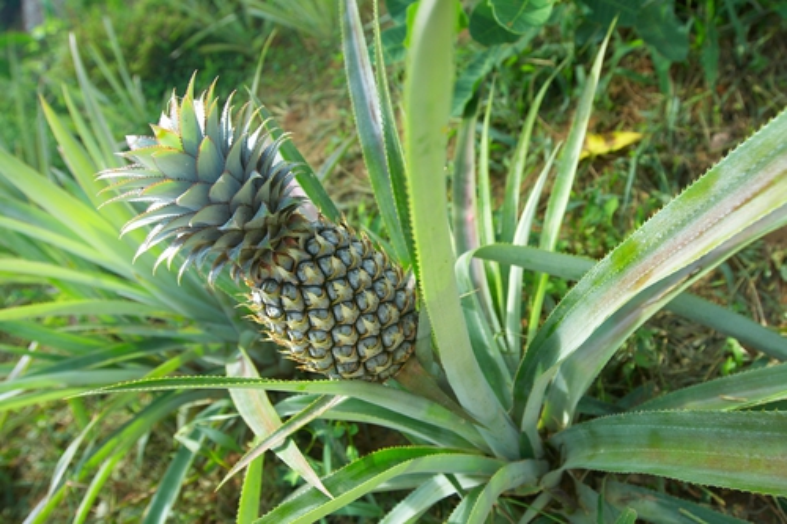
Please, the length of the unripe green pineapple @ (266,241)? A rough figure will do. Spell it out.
twenty-five centimetres

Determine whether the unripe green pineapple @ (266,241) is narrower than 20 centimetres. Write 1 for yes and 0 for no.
1

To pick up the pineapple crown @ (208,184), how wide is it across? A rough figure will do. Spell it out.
thirteen centimetres

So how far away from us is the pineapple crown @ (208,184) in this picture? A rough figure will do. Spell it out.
sixty-five centimetres

